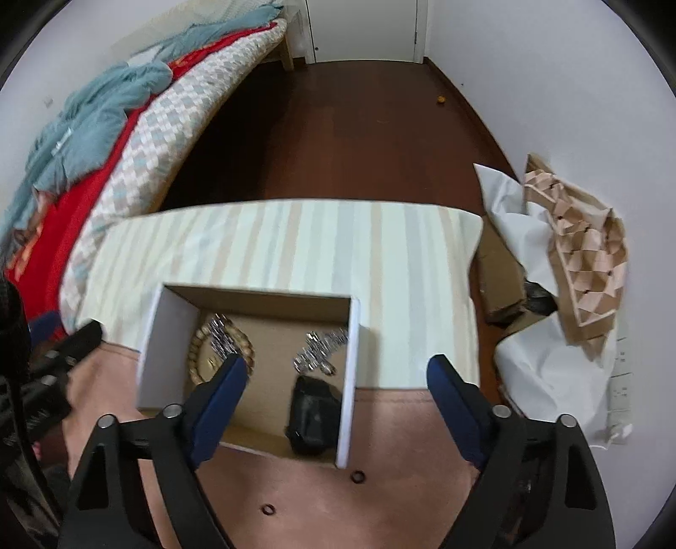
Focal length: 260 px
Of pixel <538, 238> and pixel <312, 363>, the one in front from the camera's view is pixel <312, 363>.
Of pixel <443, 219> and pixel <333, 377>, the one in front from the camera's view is pixel <333, 377>.
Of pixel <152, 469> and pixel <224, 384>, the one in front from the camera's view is pixel <224, 384>.
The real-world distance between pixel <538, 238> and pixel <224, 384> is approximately 0.706 m.
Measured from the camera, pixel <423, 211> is 0.293 m away.
